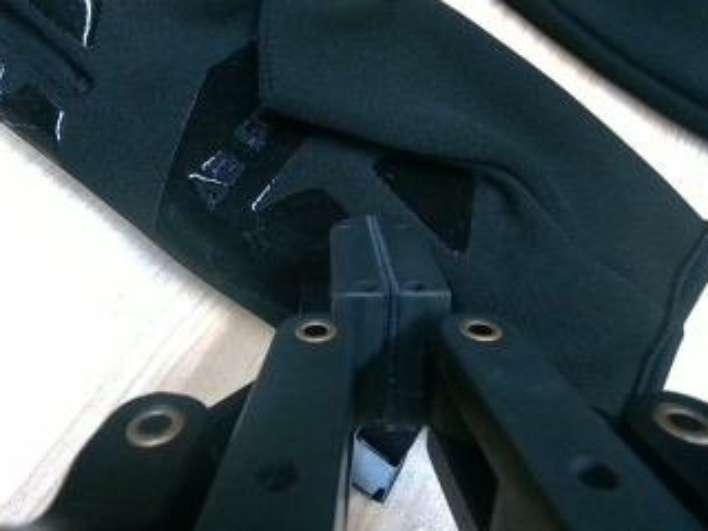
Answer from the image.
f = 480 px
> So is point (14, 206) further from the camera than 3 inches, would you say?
Yes
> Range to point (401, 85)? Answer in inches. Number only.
4.7
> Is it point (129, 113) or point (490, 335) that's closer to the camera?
point (490, 335)
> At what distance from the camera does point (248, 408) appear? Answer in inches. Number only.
2.3
